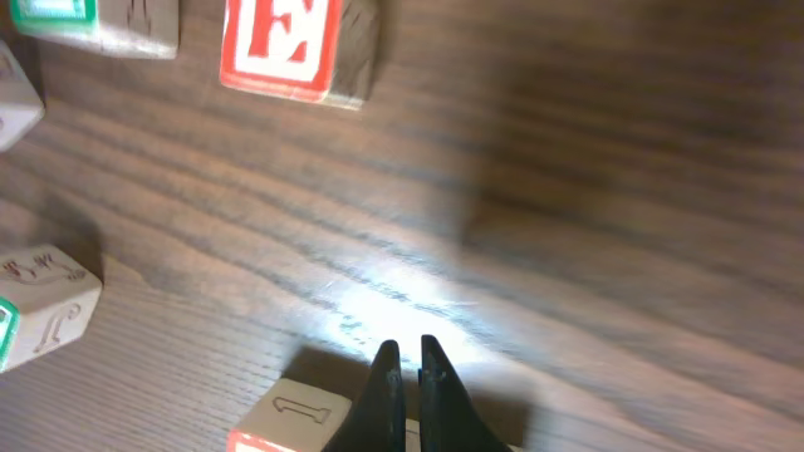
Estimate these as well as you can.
Where does the block seen at (48, 286) sit, left or right, with respect to the gripper?

Left

In this picture, how far from the camera is the block seen at (48, 286)? No need to be exact. Write numbers in words.

Six inches

